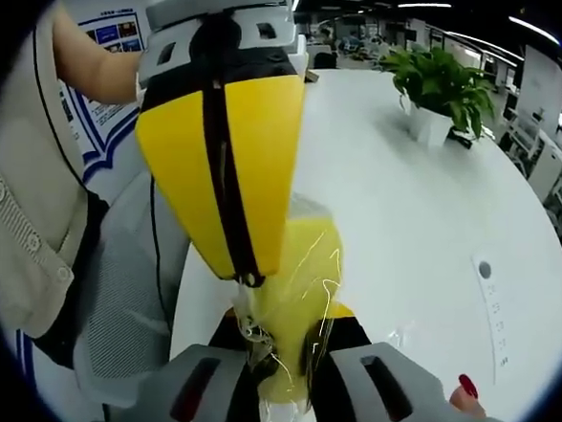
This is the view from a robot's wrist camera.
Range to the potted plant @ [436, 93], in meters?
0.337m, roughly.
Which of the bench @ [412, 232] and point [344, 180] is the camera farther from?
Point [344, 180] is deeper.
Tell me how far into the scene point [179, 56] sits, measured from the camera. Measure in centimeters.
Estimated at 5.9cm.
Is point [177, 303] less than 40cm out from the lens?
yes
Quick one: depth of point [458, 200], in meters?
Depth: 0.355m.
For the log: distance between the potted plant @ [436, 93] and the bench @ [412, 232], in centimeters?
I'd say 37.5cm.
